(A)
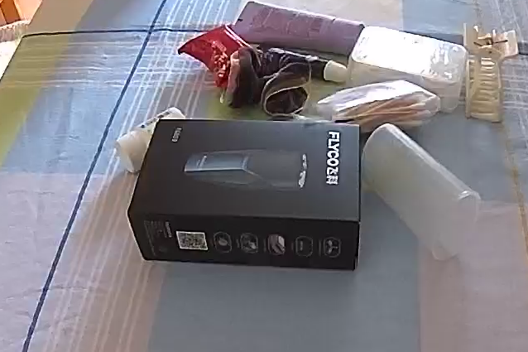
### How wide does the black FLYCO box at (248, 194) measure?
about 8.8 cm

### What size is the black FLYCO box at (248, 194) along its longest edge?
about 12.6 cm

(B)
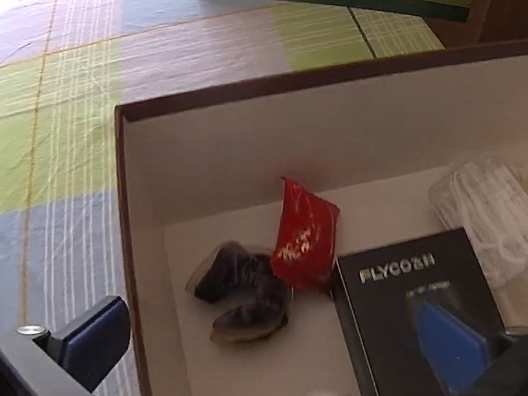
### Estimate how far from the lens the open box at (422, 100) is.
about 29.6 cm

